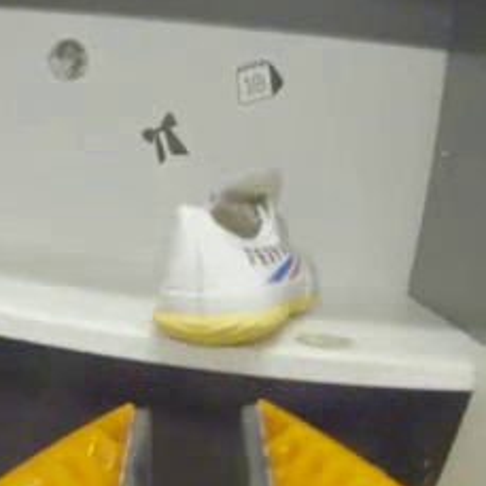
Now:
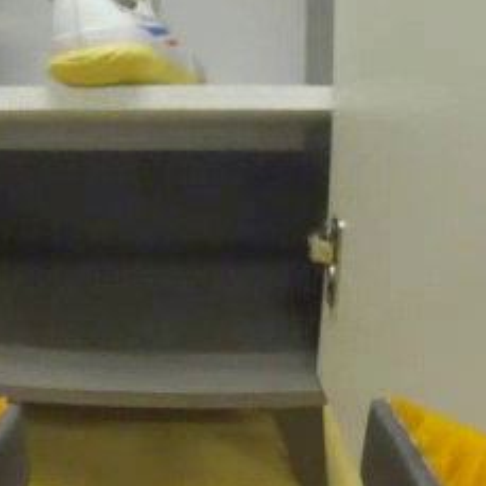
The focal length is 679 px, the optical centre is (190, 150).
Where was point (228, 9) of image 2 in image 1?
[341, 176]
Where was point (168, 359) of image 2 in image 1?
out of view
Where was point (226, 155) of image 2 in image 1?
hidden
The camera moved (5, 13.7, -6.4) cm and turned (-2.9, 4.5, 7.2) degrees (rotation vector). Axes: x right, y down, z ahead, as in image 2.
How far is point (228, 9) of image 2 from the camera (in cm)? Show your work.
Match in image 1: (341, 176)
Lens distortion: too large to triangulate
Depth by eye ≈ 65.5 cm
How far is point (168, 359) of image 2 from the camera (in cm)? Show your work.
Match in image 1: out of view, so can't triangulate
Depth by eye ≈ 44.0 cm
